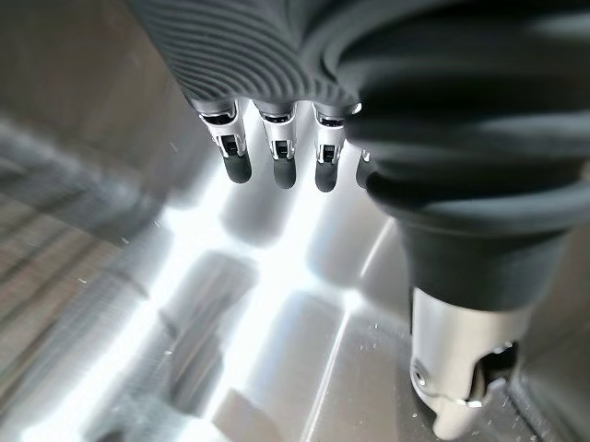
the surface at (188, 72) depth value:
7.9 cm
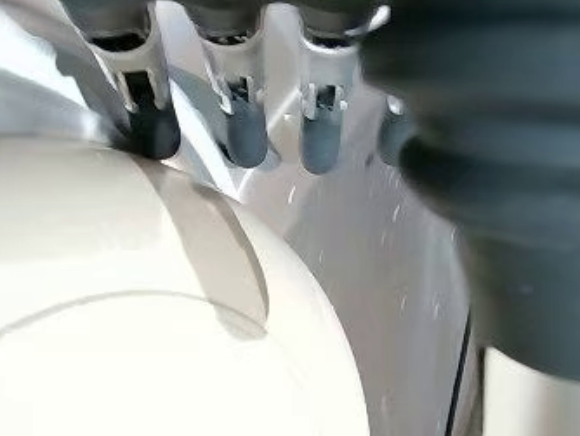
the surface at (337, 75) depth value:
15.0 cm
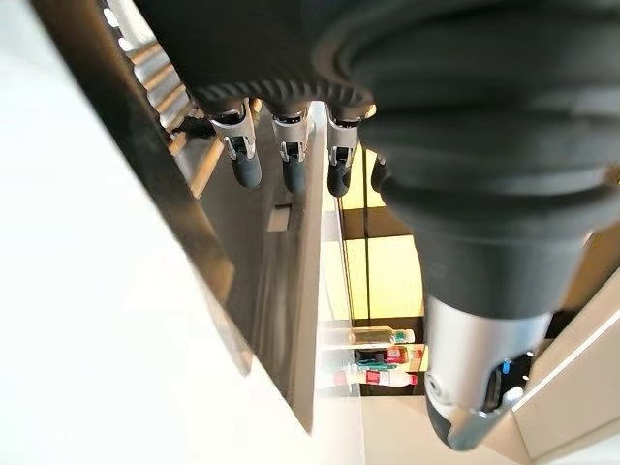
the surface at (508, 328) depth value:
6.7 cm
